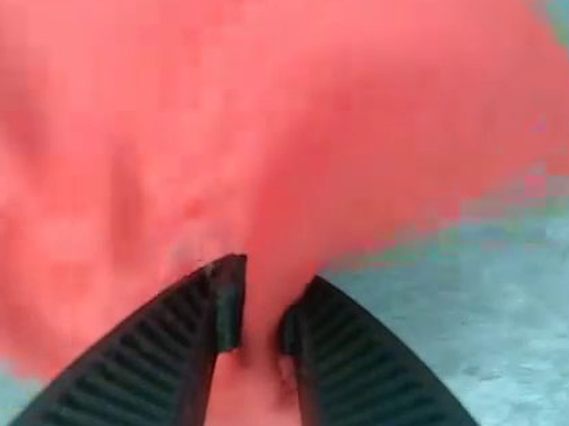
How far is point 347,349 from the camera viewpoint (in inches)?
4.10

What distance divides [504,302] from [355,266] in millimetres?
45

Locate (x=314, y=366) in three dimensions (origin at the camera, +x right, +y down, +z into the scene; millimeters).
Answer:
(5, 25, 102)

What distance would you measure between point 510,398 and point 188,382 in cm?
13.1

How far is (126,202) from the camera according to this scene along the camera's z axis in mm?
154

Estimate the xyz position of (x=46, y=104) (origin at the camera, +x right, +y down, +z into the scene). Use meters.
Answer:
(-0.056, -0.026, 0.144)

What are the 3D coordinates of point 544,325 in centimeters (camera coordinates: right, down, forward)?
(7.5, 3.3, 17.7)

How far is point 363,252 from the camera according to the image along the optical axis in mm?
163

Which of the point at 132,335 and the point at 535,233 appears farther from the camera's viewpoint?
the point at 535,233

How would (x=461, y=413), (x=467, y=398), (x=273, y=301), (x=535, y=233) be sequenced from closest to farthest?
(x=461, y=413) → (x=273, y=301) → (x=535, y=233) → (x=467, y=398)

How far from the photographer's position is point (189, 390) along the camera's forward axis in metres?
0.096

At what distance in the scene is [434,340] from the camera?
18.2cm

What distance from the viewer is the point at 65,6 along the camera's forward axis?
0.133 metres

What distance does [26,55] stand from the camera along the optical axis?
13.9cm

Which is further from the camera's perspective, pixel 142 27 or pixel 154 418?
pixel 142 27

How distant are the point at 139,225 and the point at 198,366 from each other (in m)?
0.063

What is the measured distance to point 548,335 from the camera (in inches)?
7.03

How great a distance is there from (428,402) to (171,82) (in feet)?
0.296

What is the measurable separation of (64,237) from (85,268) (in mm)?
10

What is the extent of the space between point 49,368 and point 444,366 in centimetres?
11.5

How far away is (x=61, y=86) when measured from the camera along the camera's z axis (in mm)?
142

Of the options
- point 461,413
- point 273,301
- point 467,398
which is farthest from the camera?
point 467,398
